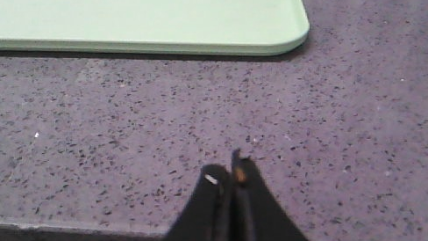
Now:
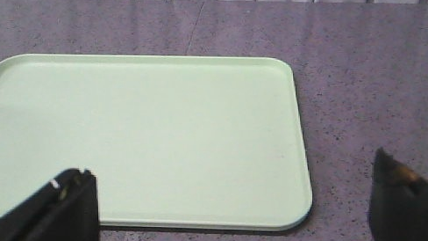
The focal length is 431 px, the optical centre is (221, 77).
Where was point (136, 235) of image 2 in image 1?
[101, 61]
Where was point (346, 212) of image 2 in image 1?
[348, 45]
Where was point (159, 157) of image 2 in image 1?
[132, 4]
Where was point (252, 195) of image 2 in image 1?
[239, 32]
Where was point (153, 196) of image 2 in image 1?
[123, 32]
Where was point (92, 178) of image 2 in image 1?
on the gripper
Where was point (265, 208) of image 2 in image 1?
[254, 41]
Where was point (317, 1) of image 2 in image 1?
out of view
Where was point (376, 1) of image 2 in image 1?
out of view
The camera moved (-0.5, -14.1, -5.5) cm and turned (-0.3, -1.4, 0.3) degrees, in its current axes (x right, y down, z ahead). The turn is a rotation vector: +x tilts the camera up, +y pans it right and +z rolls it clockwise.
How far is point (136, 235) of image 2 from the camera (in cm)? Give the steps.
In image 1: (101, 61)
Lens distortion: small
Corrected for the turn = (101, 61) rotated by (0.3, 1.4, -0.3) degrees = (112, 59)
Parallax in y = 59 - 235 = -176 px
Pixels from centre = 59 - 77 = -18 px
Depth = (focal length * move down - pixels from centre * move ahead) / parallax = (431 * (-14.1) - (-18) * (-5.5)) / (-176) = (-6077.1 - 99) / (-176) = -6176.1 / (-176) = 35.1 cm
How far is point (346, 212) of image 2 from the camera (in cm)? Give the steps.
In image 1: (348, 45)
Lens distortion: small
Corrected for the turn = (348, 45) rotated by (0.3, 1.4, -0.3) degrees = (359, 42)
Parallax in y = 42 - 212 = -170 px
Pixels from centre = 42 - 77 = -35 px
Depth = (focal length * move down - pixels from centre * move ahead) / parallax = (431 * (-14.1) - (-35) * (-5.5)) / (-170) = (-6077.1 - 192.5) / (-170) = -6269.6 / (-170) = 36.9 cm
